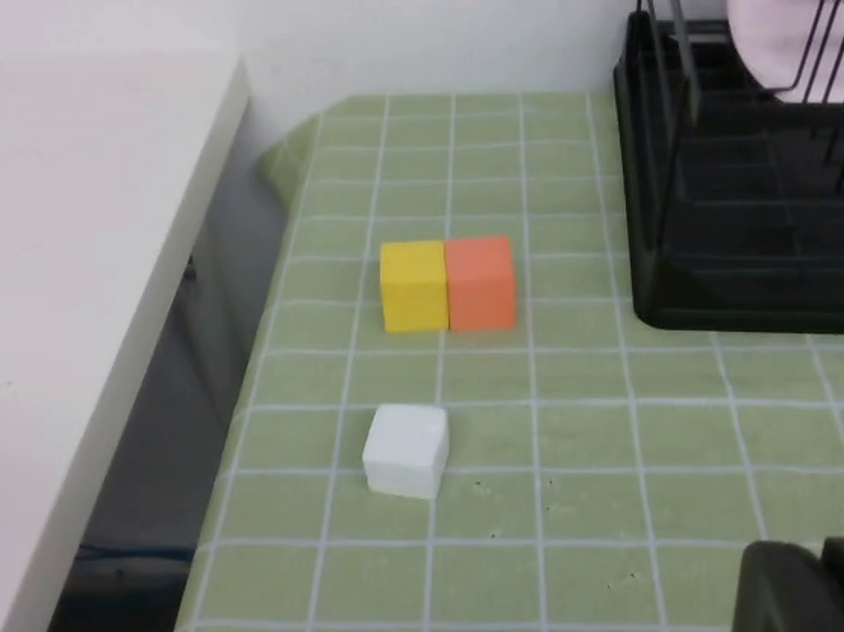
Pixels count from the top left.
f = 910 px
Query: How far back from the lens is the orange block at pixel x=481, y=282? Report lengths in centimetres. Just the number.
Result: 49.0
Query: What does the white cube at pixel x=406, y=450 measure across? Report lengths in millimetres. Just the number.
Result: 40
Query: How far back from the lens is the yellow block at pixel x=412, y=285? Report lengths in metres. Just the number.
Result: 0.491
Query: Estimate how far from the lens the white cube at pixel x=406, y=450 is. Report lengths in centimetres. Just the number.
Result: 41.8
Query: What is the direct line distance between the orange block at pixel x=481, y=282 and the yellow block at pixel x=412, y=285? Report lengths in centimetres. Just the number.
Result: 3.7
